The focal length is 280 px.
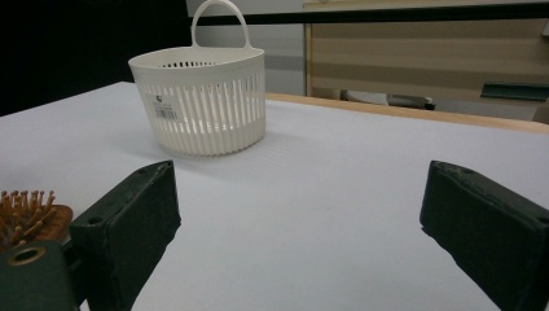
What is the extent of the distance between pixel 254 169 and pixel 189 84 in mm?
104

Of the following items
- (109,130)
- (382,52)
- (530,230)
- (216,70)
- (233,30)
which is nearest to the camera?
(530,230)

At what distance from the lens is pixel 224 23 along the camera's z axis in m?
1.253

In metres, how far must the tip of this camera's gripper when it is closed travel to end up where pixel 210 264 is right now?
0.112

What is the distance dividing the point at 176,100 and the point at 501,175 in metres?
0.312

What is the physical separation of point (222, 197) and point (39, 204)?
0.467 ft

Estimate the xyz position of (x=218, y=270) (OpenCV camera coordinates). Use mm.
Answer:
(-36, 75, 183)

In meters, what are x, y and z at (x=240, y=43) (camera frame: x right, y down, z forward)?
(-0.189, -0.631, 1.584)

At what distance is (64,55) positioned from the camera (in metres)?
1.279

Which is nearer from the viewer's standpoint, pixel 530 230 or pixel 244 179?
pixel 530 230

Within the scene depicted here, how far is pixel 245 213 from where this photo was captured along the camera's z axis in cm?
23.0

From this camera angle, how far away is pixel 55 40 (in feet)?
4.064

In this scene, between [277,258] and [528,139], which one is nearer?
[277,258]

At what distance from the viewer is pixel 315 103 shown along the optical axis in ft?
1.692

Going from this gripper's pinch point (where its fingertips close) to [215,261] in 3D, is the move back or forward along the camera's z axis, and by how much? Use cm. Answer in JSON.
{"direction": "forward", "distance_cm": 7.7}

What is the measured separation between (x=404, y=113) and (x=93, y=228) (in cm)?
46.4

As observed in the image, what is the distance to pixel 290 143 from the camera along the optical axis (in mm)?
335

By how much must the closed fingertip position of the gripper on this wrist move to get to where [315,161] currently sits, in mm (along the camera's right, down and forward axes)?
(35, 0, 183)

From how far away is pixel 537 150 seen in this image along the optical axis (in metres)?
0.283

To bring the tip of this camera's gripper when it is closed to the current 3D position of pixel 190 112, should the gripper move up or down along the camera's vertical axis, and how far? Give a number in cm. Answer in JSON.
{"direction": "up", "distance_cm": 5.0}

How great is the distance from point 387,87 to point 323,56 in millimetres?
356

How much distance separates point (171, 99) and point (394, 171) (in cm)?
22.9

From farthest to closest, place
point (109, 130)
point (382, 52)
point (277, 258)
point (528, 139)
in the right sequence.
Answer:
point (382, 52)
point (109, 130)
point (528, 139)
point (277, 258)

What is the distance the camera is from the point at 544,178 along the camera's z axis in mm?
244

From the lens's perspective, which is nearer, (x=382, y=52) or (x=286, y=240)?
(x=286, y=240)

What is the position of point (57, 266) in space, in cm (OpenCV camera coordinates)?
(-4.2, 2.1, 5.4)

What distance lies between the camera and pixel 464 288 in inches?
6.31
